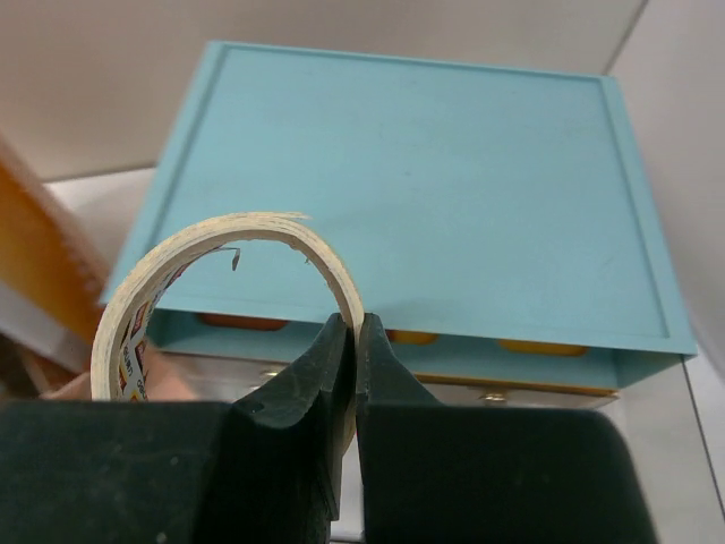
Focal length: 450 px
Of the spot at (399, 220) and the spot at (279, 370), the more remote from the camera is the spot at (279, 370).
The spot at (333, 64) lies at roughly 14.0 inches from the camera.
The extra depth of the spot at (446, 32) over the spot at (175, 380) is 2.8 inches.
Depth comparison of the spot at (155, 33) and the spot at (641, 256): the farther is the spot at (155, 33).
